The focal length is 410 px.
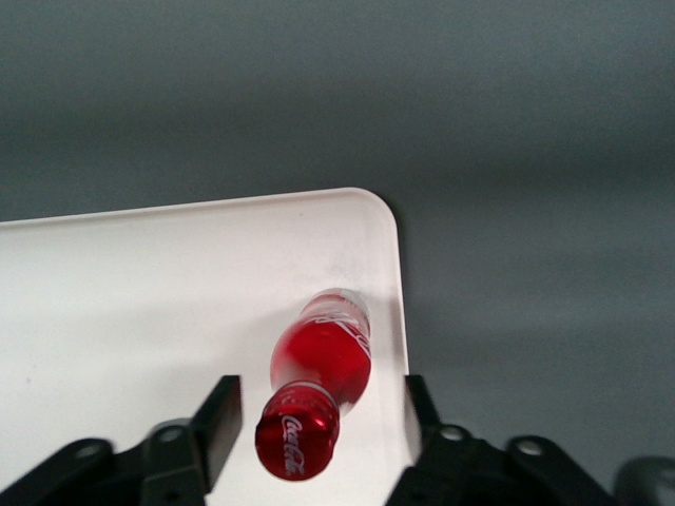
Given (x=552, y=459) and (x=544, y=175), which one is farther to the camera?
(x=544, y=175)

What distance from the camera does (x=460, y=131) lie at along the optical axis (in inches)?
11.98

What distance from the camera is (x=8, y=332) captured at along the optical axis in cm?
32.6

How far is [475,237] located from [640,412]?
186 mm

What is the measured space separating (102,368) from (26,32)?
0.885ft

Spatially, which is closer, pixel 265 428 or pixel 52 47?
pixel 265 428

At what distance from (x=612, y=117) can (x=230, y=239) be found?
302 millimetres

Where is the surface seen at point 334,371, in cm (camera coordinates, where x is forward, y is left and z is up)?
(17.5, 0.3, -5.1)

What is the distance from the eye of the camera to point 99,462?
0.316 ft

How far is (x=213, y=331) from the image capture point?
12.58 inches

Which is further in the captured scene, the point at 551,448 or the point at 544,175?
the point at 544,175

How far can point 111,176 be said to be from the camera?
31.6 cm

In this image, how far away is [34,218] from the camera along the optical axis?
0.320 meters

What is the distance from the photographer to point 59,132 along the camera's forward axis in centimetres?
31.6

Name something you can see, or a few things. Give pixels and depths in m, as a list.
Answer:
- coke bottle (322,365): 0.175 m

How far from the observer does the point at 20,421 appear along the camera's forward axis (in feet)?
1.080

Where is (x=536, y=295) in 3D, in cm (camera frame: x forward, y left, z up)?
(30.8, -14.8, -3.2)

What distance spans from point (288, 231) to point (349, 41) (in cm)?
15.0
